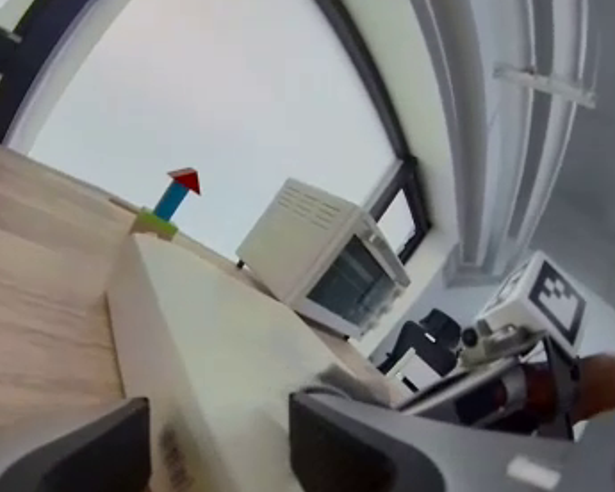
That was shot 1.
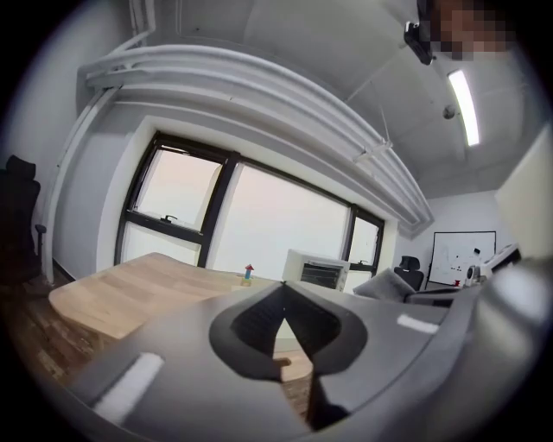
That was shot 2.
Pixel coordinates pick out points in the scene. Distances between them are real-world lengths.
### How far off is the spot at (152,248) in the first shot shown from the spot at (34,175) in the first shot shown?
32.0cm

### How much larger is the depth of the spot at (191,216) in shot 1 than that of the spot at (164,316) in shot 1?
82.7cm

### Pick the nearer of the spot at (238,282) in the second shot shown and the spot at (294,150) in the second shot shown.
The spot at (238,282) in the second shot shown

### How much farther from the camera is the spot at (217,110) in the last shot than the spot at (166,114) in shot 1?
15.5cm

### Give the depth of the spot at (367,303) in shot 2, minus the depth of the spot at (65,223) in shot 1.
-15.6cm

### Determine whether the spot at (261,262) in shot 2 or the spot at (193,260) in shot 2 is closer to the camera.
The spot at (193,260) in shot 2

